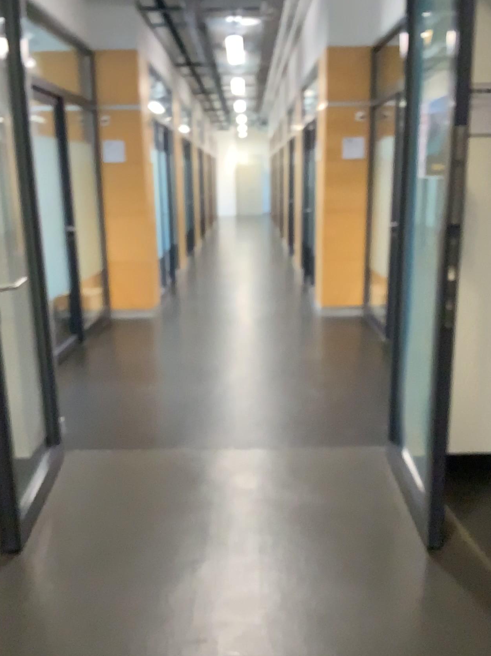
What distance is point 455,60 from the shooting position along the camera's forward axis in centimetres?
211

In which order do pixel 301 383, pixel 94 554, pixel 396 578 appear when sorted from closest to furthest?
pixel 396 578 < pixel 94 554 < pixel 301 383

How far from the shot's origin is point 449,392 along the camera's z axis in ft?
7.86

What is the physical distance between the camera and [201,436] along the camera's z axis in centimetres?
363

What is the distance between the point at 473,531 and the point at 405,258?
1242 millimetres

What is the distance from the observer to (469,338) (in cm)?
307

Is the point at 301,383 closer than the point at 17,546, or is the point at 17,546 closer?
the point at 17,546

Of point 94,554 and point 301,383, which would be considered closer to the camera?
point 94,554

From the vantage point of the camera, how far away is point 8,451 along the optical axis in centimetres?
245

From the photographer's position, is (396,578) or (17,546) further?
(17,546)

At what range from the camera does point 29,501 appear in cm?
277

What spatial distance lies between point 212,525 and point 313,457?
830 millimetres

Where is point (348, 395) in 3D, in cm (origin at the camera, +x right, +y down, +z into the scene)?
(69, 45, 427)

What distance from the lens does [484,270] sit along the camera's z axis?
294cm

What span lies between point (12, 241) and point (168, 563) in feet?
4.49

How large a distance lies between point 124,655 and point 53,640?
25cm

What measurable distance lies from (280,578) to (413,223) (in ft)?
5.21

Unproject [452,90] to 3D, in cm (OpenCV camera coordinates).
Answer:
(68, -79, 213)

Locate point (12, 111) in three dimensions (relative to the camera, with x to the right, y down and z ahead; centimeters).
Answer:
(-91, -84, 253)

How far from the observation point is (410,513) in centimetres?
270

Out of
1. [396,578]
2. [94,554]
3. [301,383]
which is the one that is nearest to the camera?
[396,578]

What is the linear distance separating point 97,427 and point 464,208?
7.95 ft

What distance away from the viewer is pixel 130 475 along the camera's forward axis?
3.15 meters
